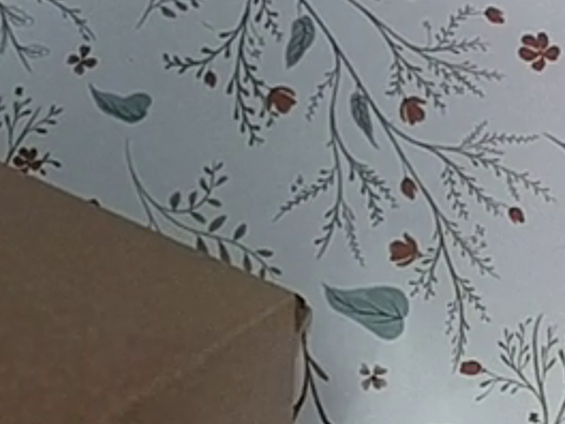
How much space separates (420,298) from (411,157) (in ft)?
0.180

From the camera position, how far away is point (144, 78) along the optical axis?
0.978 ft

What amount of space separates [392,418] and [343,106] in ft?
0.406

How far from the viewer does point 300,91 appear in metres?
0.292

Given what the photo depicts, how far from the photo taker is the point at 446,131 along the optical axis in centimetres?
28.6

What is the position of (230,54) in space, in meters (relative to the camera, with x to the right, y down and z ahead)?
(-0.021, -0.065, 0.296)

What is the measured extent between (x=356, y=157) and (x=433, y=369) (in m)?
0.088

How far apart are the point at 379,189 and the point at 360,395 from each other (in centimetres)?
7.9

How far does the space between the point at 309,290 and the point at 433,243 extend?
0.051 metres

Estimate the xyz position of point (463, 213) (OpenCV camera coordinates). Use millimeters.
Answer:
(71, 1, 280)

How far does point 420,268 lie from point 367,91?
0.073 meters

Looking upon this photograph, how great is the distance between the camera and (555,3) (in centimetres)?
28.9

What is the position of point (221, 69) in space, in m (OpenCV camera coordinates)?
(-0.025, -0.058, 0.296)

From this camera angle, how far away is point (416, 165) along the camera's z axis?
28.4 cm

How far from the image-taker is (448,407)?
271 millimetres

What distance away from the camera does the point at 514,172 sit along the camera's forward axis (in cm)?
28.1

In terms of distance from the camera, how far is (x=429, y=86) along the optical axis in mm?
288

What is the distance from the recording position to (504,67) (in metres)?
0.287
